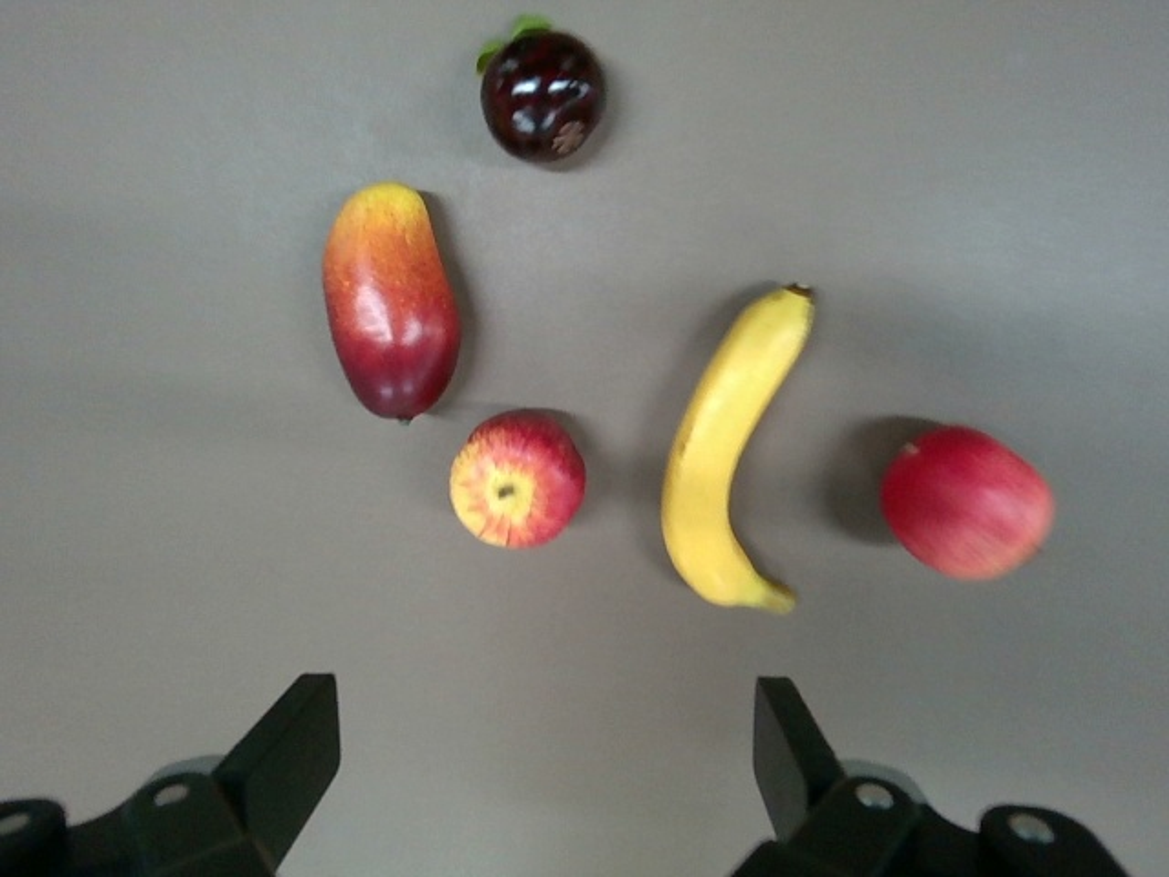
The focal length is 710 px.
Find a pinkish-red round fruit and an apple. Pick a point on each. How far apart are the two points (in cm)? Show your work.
Pinkish-red round fruit: pixel (968, 507), depth ≈ 34.4 cm
Apple: pixel (517, 474), depth ≈ 36.2 cm
Difference in the image plane ≈ 22.2 cm
Depth difference = 36.2 - 34.4 = 1.8 cm
Straight-line distance = sqrt(difference in the image plane^2 + depth difference^2) = sqrt(22.2^2 + 1.8^2) = 22.3 cm
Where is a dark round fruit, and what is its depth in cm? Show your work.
Location: (541, 95)
Edge pixels: (481, 96), (603, 96)
Size in pixels = 603 - 481 = 122 px
Real size ≈ 5.8 cm
Distance from the camera = focal length * real size / size in pixels = 710 * 5.8 / 122 = 33.8 cm
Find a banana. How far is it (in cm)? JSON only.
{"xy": [757, 355], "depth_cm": 36.2}
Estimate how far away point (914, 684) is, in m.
0.446
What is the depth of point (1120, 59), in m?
0.349
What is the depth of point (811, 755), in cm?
11.8
